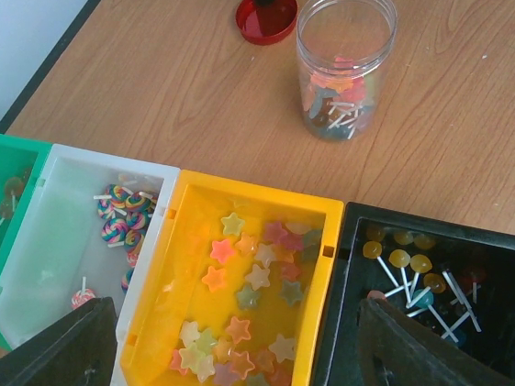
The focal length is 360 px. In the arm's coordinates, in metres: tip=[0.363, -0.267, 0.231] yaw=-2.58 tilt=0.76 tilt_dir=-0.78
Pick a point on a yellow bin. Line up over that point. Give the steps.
Yellow bin: pixel (175, 297)
Spot straight below the gripper: (293, 310)
Error right in the picture ≈ -0.089 m
Error up in the picture ≈ 0.010 m
Picture right, in the arm's axes = (cos(yaw), sin(yaw)) = (cos(-2.58), sin(-2.58)) = (-0.846, -0.533)
Picture up, in the arm's axes = (-sin(yaw), cos(yaw)) = (0.533, -0.846)
Move = error right * picture right + error up * picture up = -0.089 * (-0.846, -0.533) + 0.010 * (0.533, -0.846) = (0.081, 0.039) m
New position = tip + move = (0.363, -0.267) + (0.081, 0.039) = (0.444, -0.228) m
Length of the move = sqrt(0.081^2 + 0.039^2) = 0.090 m
Lined up before the move (within 0.02 m)? 0.090 >= 0.02, so no
